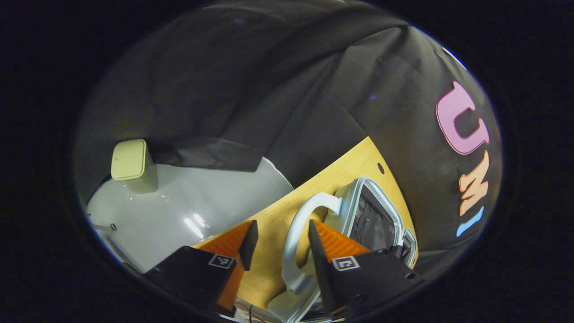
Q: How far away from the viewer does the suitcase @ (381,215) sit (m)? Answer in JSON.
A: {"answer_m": 0.225}
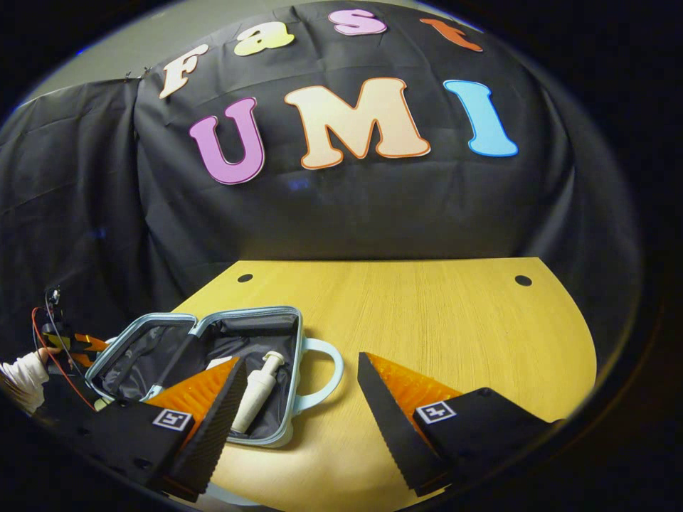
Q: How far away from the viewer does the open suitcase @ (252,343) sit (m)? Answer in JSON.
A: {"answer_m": 0.422}
